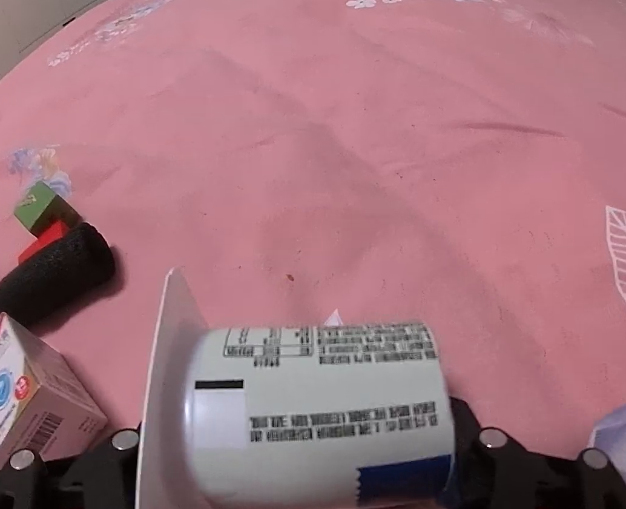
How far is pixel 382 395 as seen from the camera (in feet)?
0.235

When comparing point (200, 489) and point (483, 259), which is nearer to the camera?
point (200, 489)

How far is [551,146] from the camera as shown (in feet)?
0.559

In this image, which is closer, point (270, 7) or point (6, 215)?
point (6, 215)

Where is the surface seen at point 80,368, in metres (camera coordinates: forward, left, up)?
(0.140, 0.106, -0.050)

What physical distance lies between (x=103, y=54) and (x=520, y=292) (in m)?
0.606

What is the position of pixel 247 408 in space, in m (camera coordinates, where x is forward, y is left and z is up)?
(0.070, 0.013, -0.031)

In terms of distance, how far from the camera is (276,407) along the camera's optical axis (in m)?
0.070

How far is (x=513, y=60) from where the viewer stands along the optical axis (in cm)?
24.1

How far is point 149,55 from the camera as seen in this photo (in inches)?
14.45

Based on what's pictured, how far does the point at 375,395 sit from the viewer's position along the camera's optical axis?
0.072 metres

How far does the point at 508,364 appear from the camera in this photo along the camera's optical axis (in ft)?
0.372

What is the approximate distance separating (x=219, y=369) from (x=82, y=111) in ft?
1.162

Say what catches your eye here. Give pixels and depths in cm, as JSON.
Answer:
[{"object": "white yogurt cup", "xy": [318, 413], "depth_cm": 6.9}, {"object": "floral bedsheet", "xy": [372, 152], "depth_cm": 19.0}]

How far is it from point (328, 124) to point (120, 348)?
0.165 m

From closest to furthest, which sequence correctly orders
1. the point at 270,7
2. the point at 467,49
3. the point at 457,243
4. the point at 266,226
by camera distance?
the point at 457,243 → the point at 266,226 → the point at 467,49 → the point at 270,7

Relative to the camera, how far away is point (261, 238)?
16.6 cm
